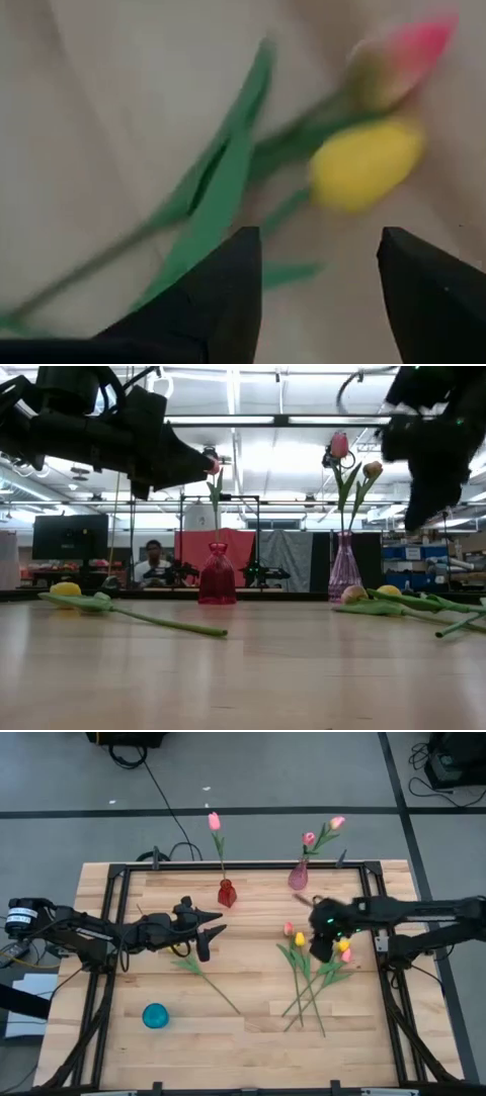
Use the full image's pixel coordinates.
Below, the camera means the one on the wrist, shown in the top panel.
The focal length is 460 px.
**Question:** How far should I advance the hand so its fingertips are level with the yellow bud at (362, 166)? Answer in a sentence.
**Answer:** Looking down the gripper's axis, the fingertips are behind the yellow bud at (362, 166) by 3.1 in.

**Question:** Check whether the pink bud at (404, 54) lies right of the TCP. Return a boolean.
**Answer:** True

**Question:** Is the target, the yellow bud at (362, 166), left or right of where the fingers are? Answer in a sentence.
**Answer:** The yellow bud at (362, 166) is positioned to the gripper's right.

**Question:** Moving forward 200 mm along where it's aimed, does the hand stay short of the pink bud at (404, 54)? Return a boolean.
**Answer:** False

